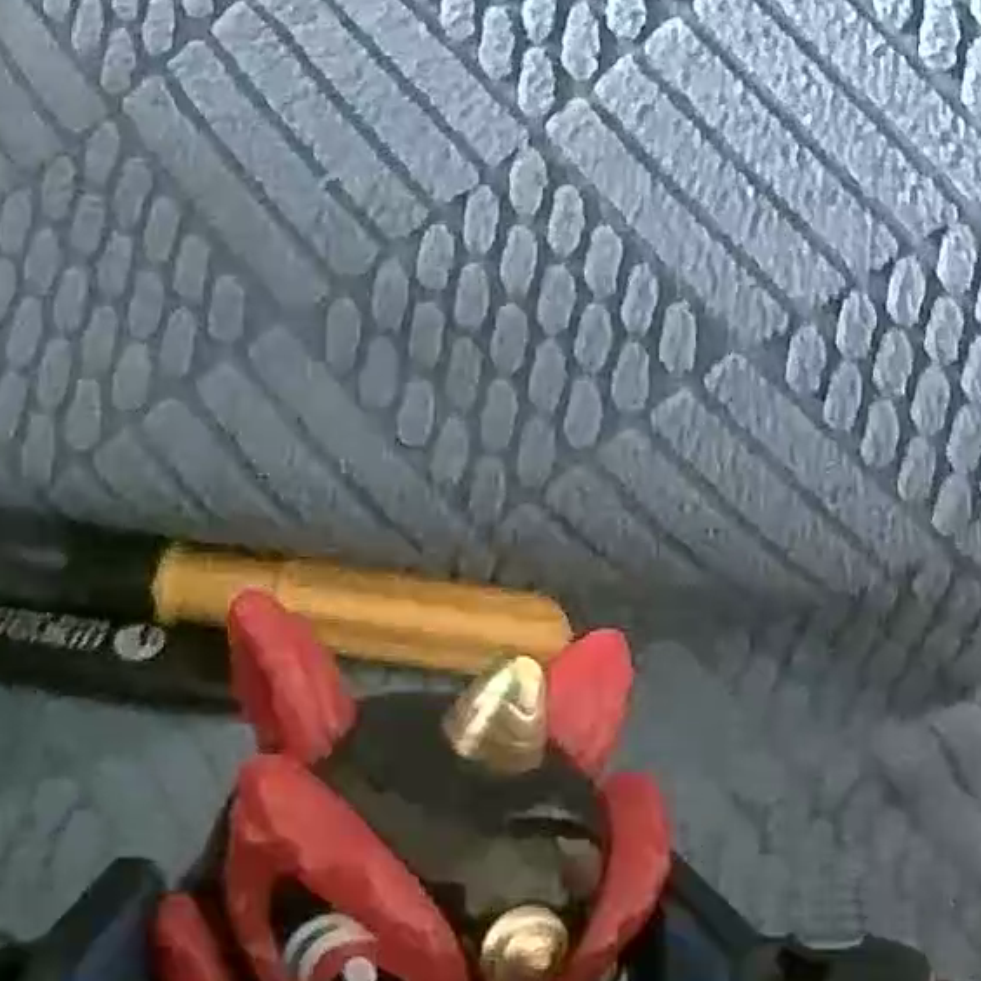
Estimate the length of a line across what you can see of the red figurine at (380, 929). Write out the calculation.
Physical span ≈ 4.1 cm
Opposite edges: (183, 888), (615, 978)
Span in pixels = sqrt((615 - 183)^2 + (978 - 888)^2) = 441 px
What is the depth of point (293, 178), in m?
0.28
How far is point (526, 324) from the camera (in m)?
0.27
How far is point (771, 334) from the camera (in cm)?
24.9
